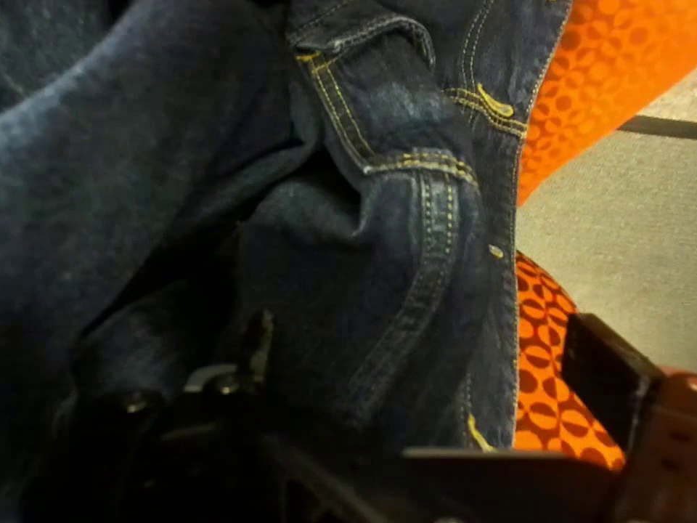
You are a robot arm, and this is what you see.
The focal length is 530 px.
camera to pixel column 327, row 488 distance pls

Pixel column 327, row 488 sits 84 millimetres from the camera.

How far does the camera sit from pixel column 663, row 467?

Pixel column 663, row 467 sits 86 millimetres from the camera.

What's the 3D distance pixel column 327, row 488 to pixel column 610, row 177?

The distance from pixel column 327, row 488 to pixel column 610, row 177 is 1188 millimetres.

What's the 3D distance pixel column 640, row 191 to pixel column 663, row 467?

As the crow flies, pixel column 640, row 191 to pixel column 663, row 467 is 1211 millimetres.

